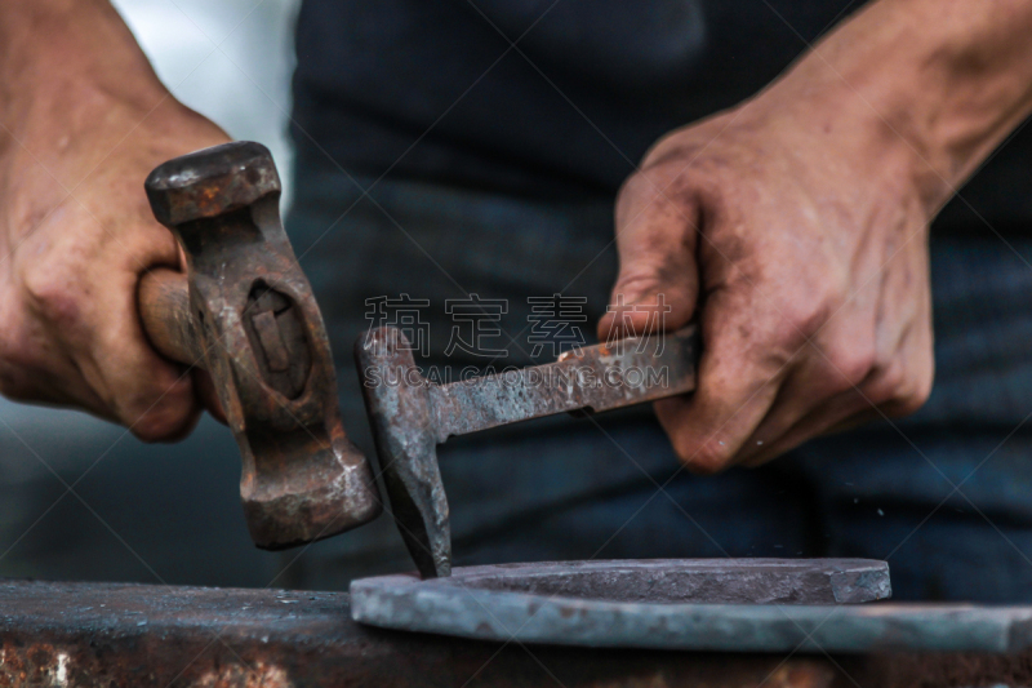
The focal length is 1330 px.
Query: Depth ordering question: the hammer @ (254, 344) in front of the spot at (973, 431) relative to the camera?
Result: Yes.
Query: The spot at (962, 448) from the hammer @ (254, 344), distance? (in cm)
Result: 27.8
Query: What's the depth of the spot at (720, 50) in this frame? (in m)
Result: 0.497
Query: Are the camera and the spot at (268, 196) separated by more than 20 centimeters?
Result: Yes.
